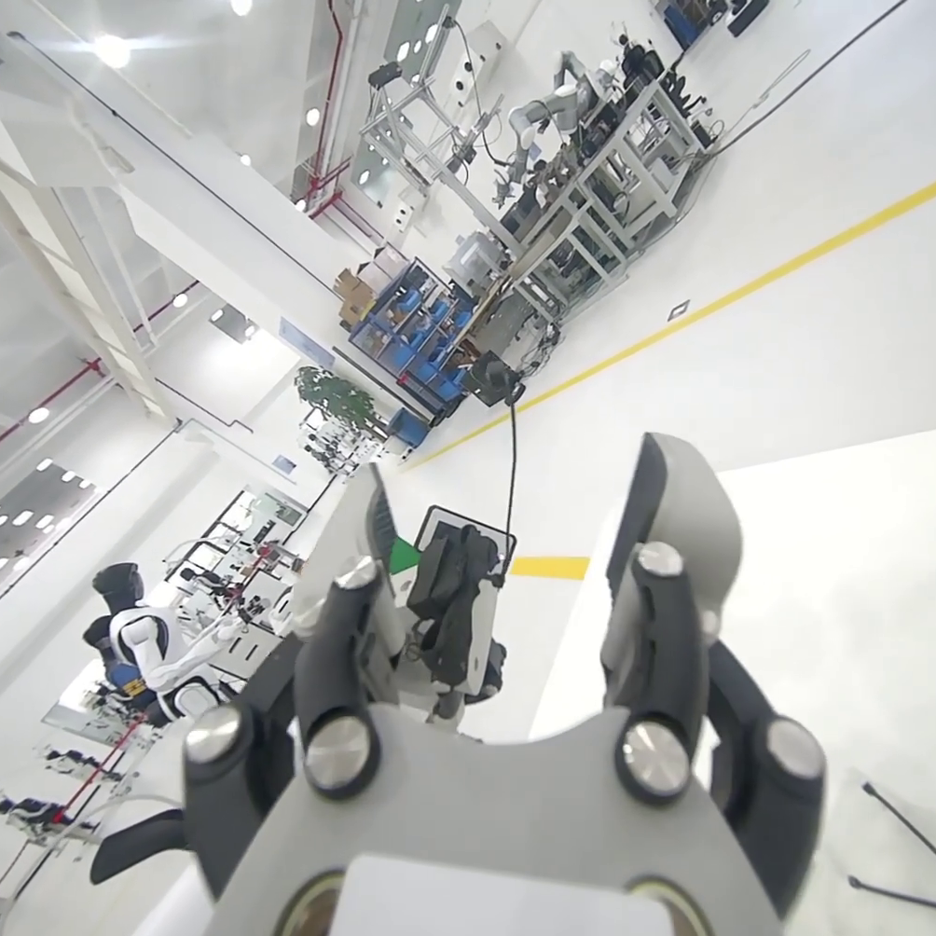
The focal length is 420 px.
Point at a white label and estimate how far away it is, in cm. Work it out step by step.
Pixel: (409, 921)
Opposite edges: (334, 920), (669, 920)
Size in pixels = 669 - 334 = 335 px
True size ~ 3.5 cm
Depth = focal length * true size / size in pixels = 420 * 3.5 / 335 = 4.4 cm
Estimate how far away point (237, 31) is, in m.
4.32
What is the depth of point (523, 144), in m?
3.22
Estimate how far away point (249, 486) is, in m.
6.33
